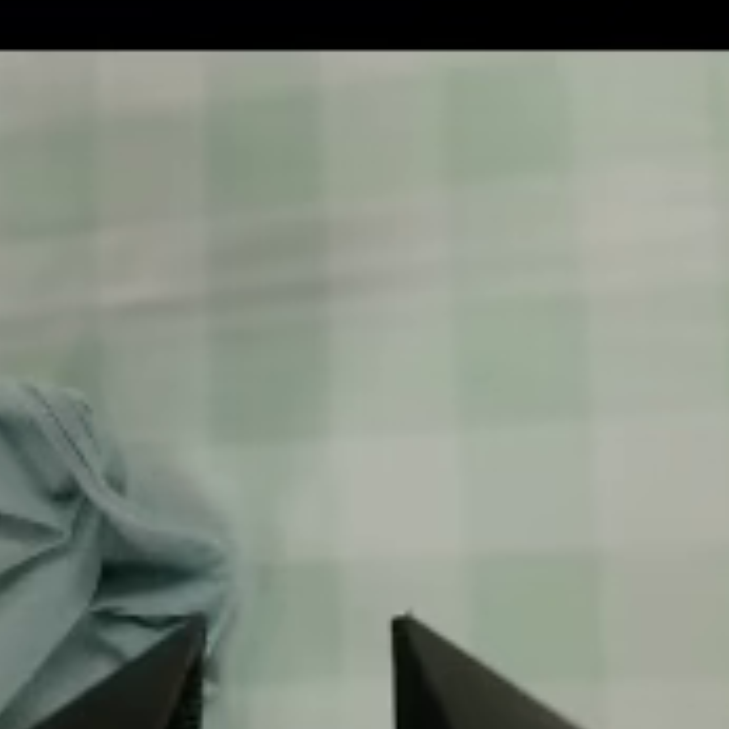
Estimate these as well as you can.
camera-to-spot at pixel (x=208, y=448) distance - 31.6 centimeters.
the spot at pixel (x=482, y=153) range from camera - 32.7 centimeters.
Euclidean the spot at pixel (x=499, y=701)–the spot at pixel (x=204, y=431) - 18.7 centimeters.
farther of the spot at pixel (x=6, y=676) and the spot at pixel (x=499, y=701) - The spot at pixel (x=6, y=676).
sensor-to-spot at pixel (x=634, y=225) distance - 31.4 centimeters.
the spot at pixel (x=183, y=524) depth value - 31.1 centimeters.
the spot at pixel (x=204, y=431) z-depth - 31.7 centimeters.
